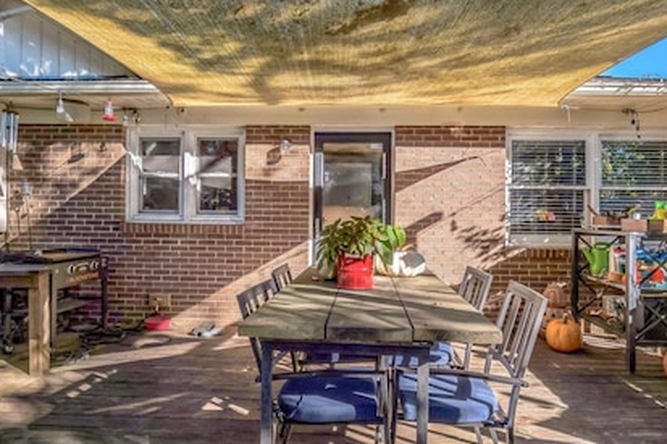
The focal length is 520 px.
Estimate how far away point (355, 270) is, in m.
3.176
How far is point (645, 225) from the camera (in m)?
4.500
